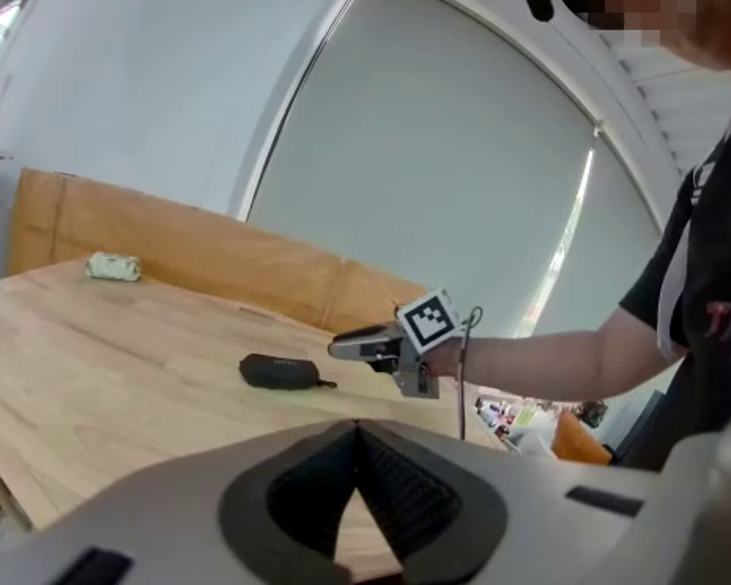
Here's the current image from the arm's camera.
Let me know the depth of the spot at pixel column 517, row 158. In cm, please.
105.7 cm
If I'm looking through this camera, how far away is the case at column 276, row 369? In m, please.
0.417 m
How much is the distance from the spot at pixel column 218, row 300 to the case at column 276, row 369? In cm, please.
43.8 cm
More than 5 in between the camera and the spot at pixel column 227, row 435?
yes
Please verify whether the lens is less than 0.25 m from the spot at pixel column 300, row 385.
no
